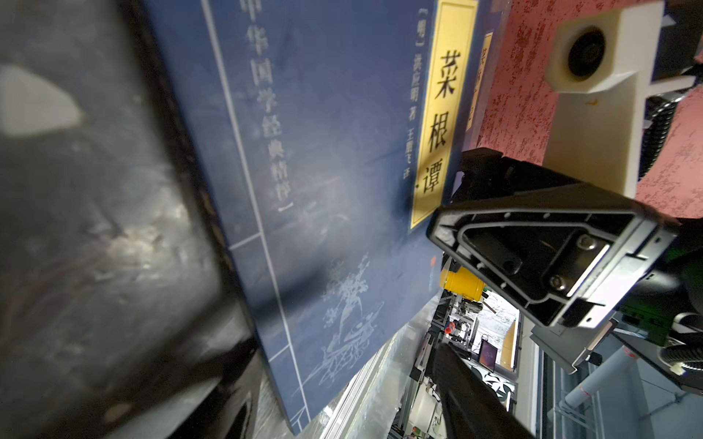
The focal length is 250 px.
(1) Which appears later when sweeping across the photo from left to right, the blue book at (323, 95) or the yellow label at (455, 20)?
Solution: The yellow label.
(2) If this photo were flipped upside down, would the blue book at (323, 95) appear below the yellow label at (455, 20)?
Solution: No.
(3) Suppose the picture is reflected across a vertical line. Would the blue book at (323, 95) then sit to the right or left of the yellow label at (455, 20)?
Solution: Right.
